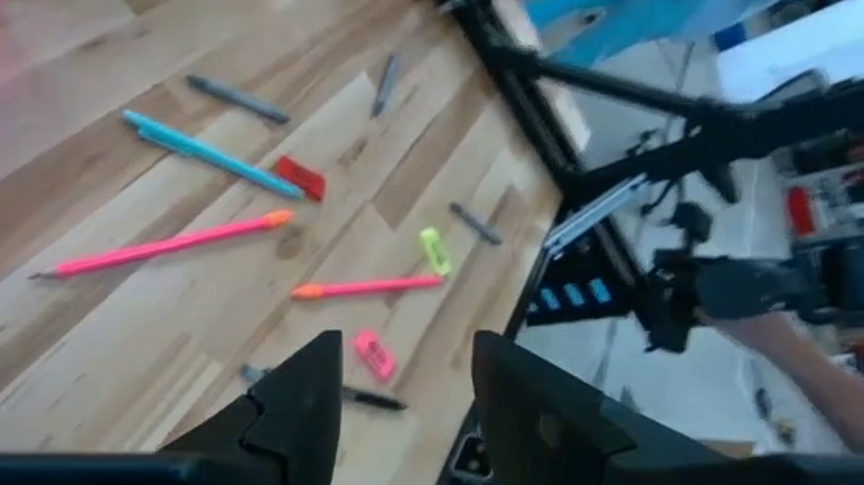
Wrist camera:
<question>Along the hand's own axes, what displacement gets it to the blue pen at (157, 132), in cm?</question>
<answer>15.9 cm to the left, 2.5 cm up, 26.3 cm forward.</answer>
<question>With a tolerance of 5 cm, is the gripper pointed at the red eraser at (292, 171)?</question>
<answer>Nope.</answer>
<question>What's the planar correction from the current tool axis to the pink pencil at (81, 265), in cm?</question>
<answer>18.7 cm to the left, 4.7 cm down.</answer>
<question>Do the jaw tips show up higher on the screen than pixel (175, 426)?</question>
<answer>Yep.</answer>
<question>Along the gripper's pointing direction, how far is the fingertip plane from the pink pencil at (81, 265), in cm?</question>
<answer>19.1 cm.</answer>
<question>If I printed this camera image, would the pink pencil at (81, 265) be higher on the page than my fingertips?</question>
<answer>Yep.</answer>
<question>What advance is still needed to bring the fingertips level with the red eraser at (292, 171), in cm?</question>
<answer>32.7 cm.</answer>
